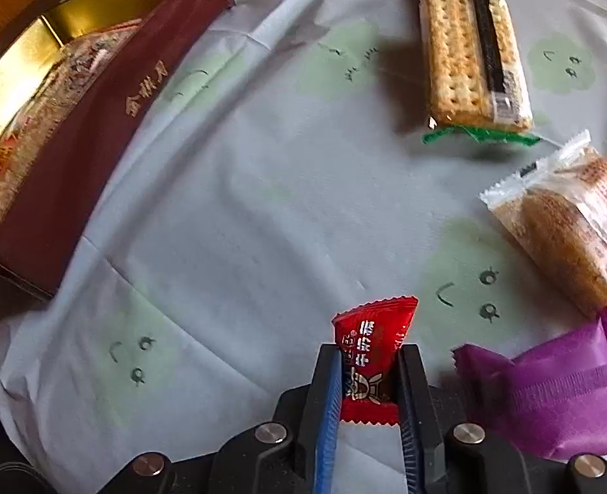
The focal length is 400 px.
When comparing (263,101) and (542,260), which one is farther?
(263,101)

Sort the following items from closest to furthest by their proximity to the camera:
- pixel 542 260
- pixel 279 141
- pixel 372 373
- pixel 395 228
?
pixel 372 373 < pixel 542 260 < pixel 395 228 < pixel 279 141

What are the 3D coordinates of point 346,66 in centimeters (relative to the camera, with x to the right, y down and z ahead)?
(2.1, -10.1, 20.8)

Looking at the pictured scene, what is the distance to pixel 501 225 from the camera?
15.3 cm

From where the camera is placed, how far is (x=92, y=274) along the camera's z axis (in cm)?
19.3

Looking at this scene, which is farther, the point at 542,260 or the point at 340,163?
the point at 340,163

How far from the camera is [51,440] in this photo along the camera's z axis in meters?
0.156

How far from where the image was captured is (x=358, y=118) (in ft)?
0.630

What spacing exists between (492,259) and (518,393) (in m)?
0.062

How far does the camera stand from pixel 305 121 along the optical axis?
0.646 feet

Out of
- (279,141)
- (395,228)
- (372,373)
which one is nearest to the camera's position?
(372,373)

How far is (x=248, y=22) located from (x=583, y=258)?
10.20 inches

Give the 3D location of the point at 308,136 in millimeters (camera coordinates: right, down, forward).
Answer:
(1, -54, 193)

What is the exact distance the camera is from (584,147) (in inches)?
6.00

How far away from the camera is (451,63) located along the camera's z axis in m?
0.170

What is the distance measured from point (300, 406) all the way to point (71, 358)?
0.467 ft

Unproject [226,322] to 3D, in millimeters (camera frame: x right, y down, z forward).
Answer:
(-32, 31, 160)

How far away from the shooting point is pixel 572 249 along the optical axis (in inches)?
4.88

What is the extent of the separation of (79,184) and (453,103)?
0.197 metres

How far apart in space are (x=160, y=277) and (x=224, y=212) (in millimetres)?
42

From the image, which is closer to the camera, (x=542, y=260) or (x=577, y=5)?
(x=542, y=260)

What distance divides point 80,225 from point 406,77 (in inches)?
7.84

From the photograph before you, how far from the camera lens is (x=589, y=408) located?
0.300 ft
